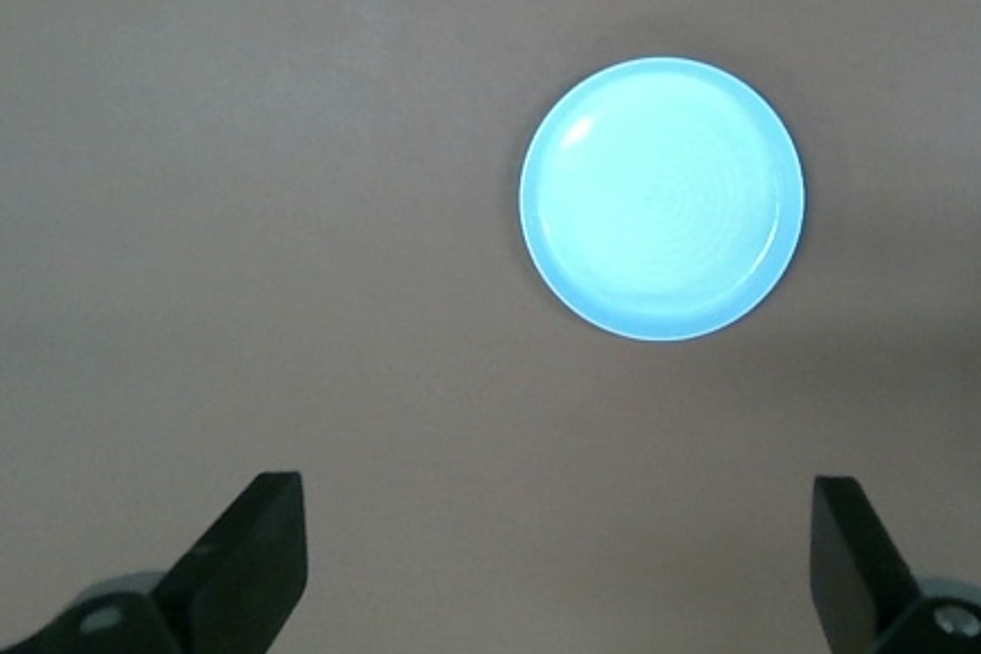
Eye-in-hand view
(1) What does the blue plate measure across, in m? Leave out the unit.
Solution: 0.185
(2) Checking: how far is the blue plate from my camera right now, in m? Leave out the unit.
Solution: 0.577
